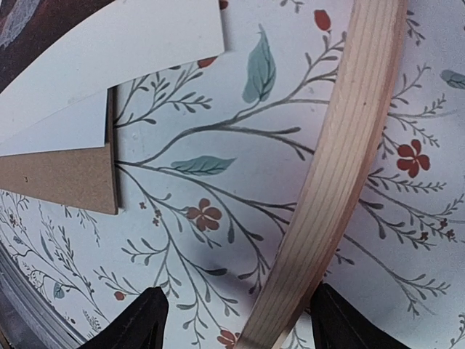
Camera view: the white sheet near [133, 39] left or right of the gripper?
left
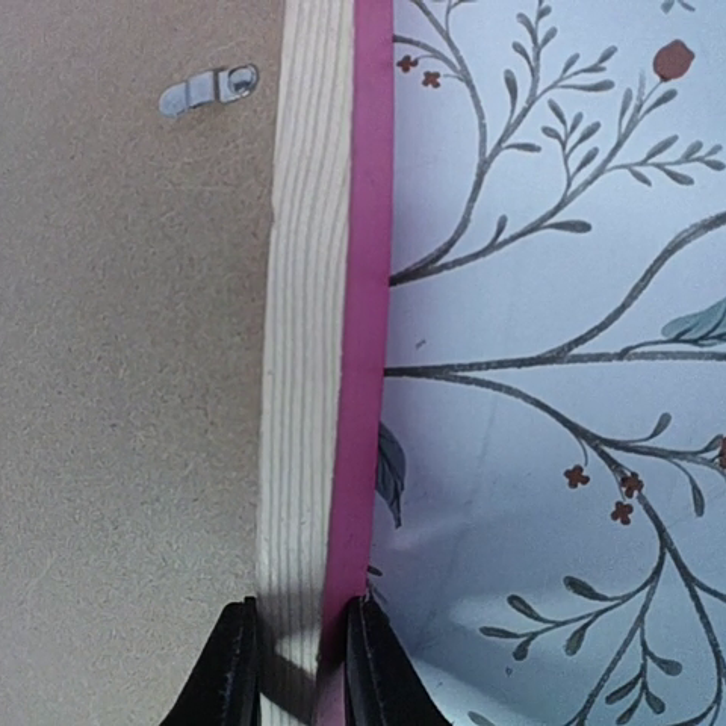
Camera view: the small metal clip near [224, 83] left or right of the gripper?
left
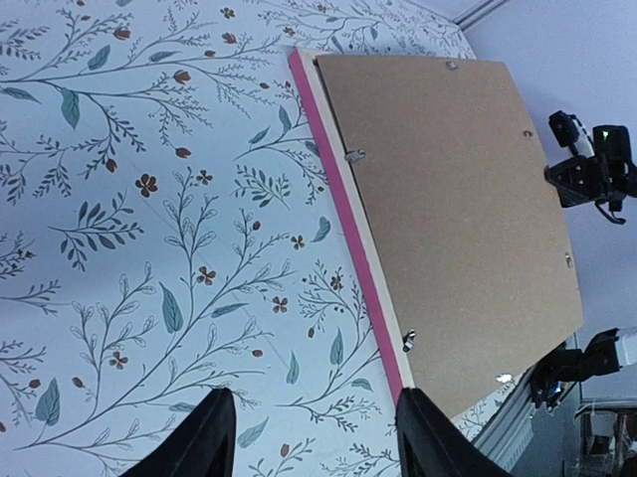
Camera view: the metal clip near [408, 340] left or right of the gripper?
right
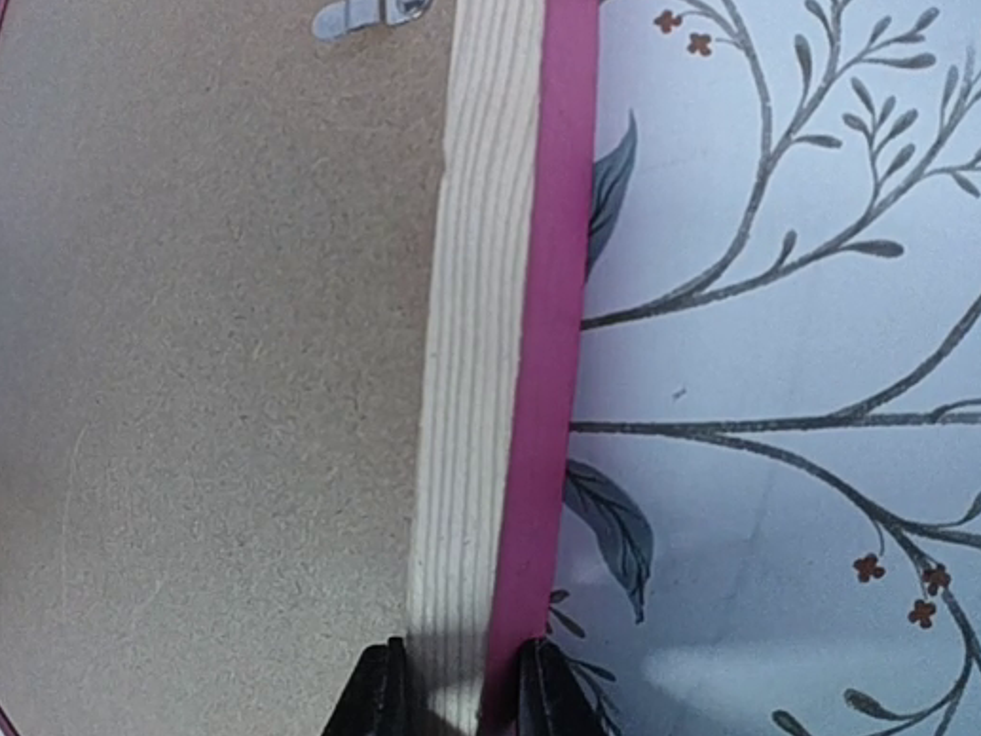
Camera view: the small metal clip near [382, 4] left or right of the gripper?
left
